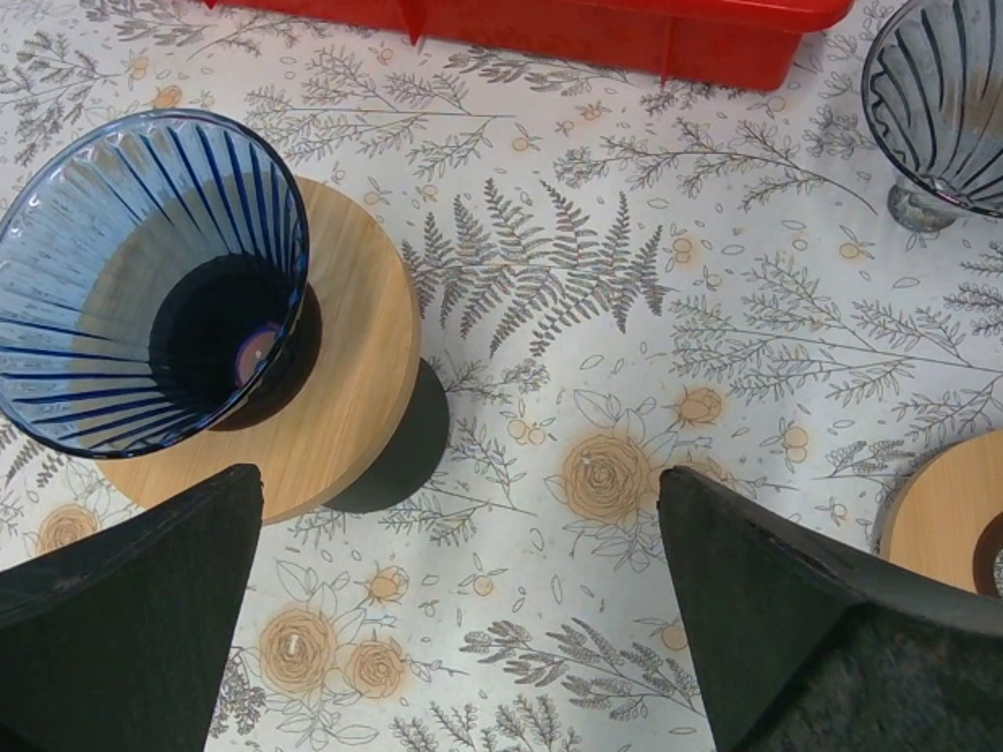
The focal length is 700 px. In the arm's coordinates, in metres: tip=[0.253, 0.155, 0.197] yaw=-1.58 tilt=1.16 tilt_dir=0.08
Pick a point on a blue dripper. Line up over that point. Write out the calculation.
Blue dripper: pixel (149, 276)
Going straight down, the gripper lands at: (545, 543)
Offset right in the image ≈ -0.108 m
Offset up in the image ≈ 0.076 m
Image right, in the arm's axes = (cos(yaw), sin(yaw)) = (cos(-1.58), sin(-1.58)) = (-0.009, -1.000)
Image up, in the arm's axes = (-sin(yaw), cos(yaw)) = (1.000, -0.009)
Move = offset right × image right + offset up × image up = -0.108 × (-0.009, -1.000) + 0.076 × (1.000, -0.009) = (0.077, 0.107) m
Target = tip + move = (0.253, 0.155) + (0.077, 0.107) = (0.330, 0.262) m
Length of the move = √(0.077² + 0.107²) = 0.132 m
Lined up before moving (within 0.02 m)? 0.132 ≥ 0.02, so no
